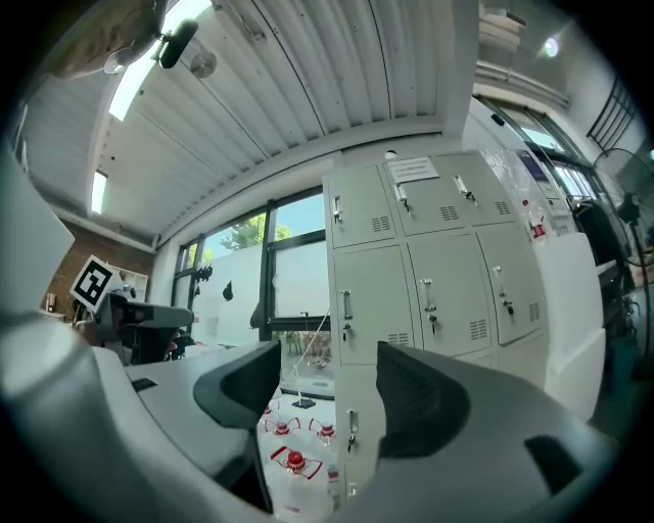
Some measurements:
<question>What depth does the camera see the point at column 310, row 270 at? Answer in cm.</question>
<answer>approximately 150.5 centimeters</answer>
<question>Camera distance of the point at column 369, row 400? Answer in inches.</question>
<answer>approximately 17.2 inches</answer>
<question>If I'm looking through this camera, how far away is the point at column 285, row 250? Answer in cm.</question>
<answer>approximately 167.1 centimeters</answer>
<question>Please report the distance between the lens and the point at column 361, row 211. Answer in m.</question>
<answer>approximately 0.641 meters</answer>
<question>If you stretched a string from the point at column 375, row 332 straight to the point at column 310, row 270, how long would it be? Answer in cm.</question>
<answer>approximately 107.5 centimeters</answer>
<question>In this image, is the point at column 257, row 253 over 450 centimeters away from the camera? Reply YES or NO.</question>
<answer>NO</answer>
